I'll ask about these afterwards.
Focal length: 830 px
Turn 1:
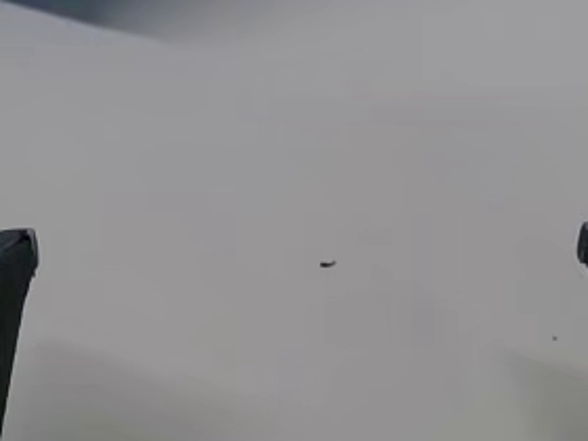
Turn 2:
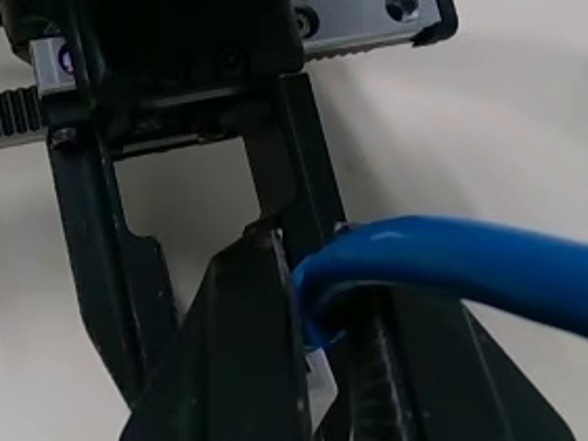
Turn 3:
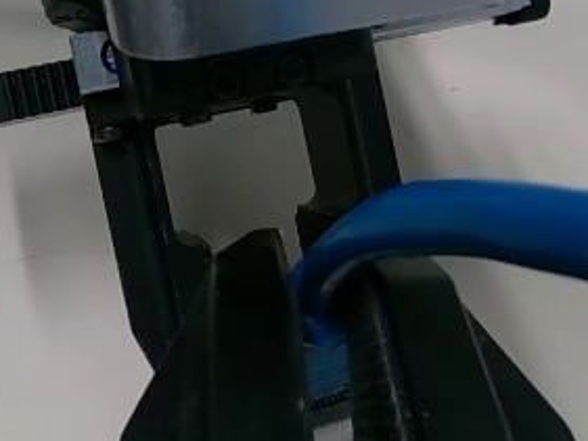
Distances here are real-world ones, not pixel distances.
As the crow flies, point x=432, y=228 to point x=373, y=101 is 7.0 cm.
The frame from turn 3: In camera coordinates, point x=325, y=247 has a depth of 7.8 cm.
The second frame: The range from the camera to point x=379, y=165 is 20.3 cm.
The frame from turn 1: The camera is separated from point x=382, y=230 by 15.7 cm.
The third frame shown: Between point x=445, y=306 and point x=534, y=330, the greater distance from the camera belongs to point x=534, y=330.
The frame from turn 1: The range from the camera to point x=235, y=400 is 12.5 cm.
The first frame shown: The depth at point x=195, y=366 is 12.8 cm.
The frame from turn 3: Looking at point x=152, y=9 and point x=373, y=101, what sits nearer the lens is point x=152, y=9.
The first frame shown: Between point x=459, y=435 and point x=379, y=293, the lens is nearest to point x=459, y=435.
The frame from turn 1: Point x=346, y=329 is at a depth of 13.9 cm.
